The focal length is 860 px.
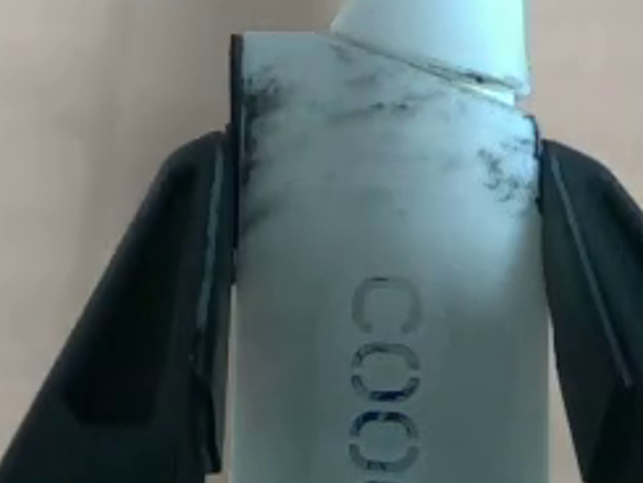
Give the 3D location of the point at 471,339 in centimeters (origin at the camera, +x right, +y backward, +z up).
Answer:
(2.0, -11.6, -1.3)

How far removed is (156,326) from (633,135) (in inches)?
9.06

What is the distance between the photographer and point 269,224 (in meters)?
0.120

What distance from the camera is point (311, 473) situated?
115 millimetres

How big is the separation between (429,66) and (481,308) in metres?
0.036

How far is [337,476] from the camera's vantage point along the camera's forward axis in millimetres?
115

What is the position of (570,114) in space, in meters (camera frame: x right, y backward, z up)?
(0.085, -0.288, 0.044)

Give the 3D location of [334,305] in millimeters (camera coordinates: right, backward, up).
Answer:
(2, -116, -8)

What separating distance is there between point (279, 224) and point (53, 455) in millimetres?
50

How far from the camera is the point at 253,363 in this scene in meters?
0.118

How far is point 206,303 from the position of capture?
10.0 cm

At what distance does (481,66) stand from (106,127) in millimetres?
194

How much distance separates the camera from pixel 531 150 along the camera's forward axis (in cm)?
12.4

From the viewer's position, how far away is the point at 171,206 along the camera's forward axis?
0.113m

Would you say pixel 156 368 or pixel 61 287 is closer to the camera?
pixel 156 368

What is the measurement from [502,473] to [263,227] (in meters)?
0.046

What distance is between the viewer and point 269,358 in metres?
0.117

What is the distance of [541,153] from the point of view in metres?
0.125
